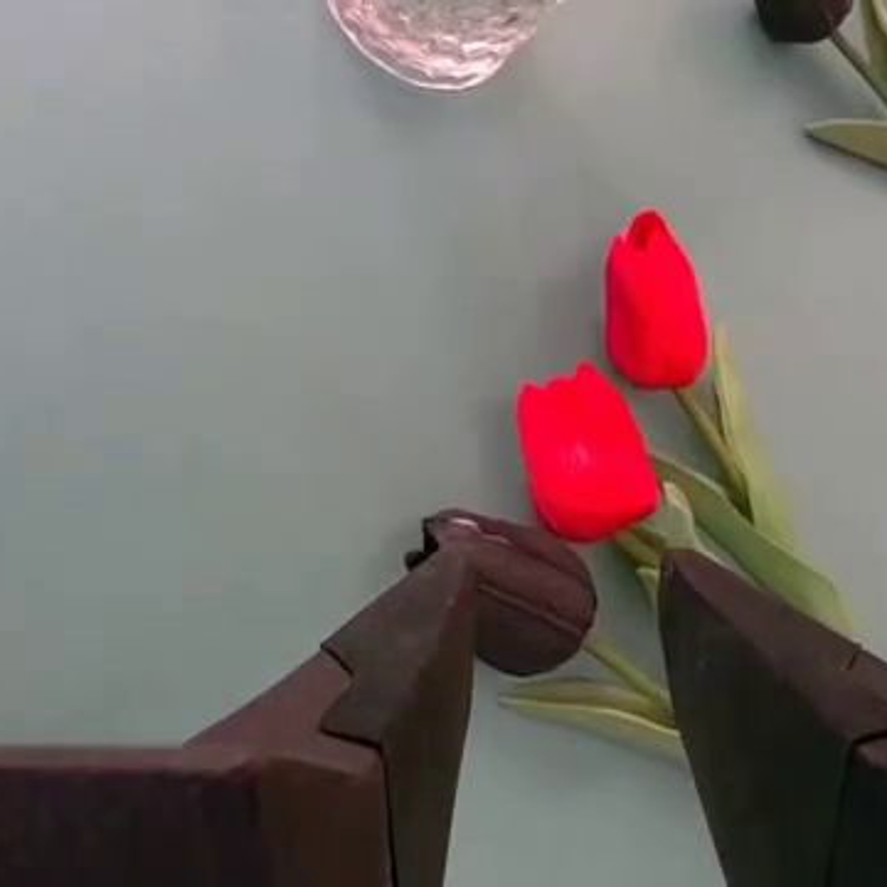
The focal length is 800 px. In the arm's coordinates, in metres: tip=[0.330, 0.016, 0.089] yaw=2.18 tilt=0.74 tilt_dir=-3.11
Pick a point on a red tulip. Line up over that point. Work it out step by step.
Red tulip: at (582, 447)
Going straight down, the gripper lands at: (366, 617)
Gap right in the picture ≈ 0.048 m
Gap up in the picture ≈ 0.042 m
Picture right, in the arm's axes = (cos(yaw), sin(yaw)) = (cos(2.18), sin(2.18)) = (-0.572, 0.820)
Picture up, in the arm's axes = (-sin(yaw), cos(yaw)) = (-0.820, -0.572)
Move = gap right · picture right + gap up · picture up = 0.048 · (-0.572, 0.820) + 0.042 · (-0.820, -0.572) = (-0.062, 0.015) m
Goal = tip + move = (0.330, 0.016) + (-0.062, 0.015) = (0.268, 0.031) m
Length of the move = √((-0.062)² + 0.015²) = 0.064 m
Lined up before the move (within 0.02 m)? 0.064 ≥ 0.02, so no
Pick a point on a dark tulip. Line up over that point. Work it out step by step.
Dark tulip: at (533, 577)
Going straight down, the gripper lands at: (366, 617)
Gap right in the picture ≈ 0.031 m
Gap up in the picture ≈ 0.008 m
Picture right, in the arm's axes = (cos(yaw), sin(yaw)) = (cos(2.18), sin(2.18)) = (-0.572, 0.820)
Picture up, in the arm's axes = (-sin(yaw), cos(yaw)) = (-0.820, -0.572)
Move = gap right · picture right + gap up · picture up = 0.031 · (-0.572, 0.820) + 0.008 · (-0.820, -0.572) = (-0.024, 0.021) m
Goal = tip + move = (0.330, 0.016) + (-0.024, 0.021) = (0.306, 0.037) m
Length of the move = √((-0.024)² + 0.021²) = 0.032 m
Lined up before the move (within 0.02 m)? 0.032 ≥ 0.02, so no
